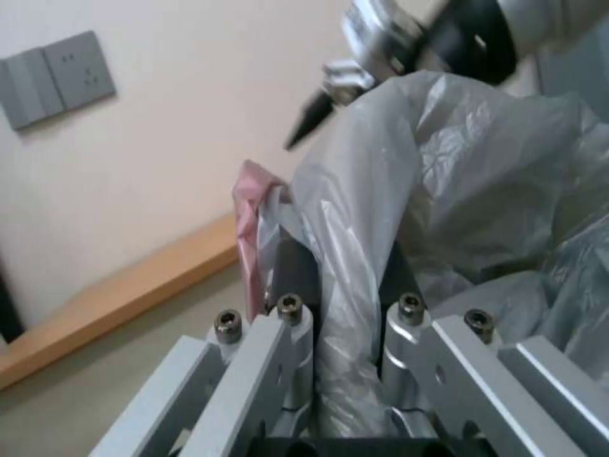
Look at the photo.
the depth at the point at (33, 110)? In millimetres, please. 552mm
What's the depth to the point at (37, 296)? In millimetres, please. 575mm
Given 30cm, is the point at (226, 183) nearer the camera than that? No
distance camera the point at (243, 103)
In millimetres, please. 651mm
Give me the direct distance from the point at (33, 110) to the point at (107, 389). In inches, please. 18.1in
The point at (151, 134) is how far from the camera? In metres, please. 0.610m
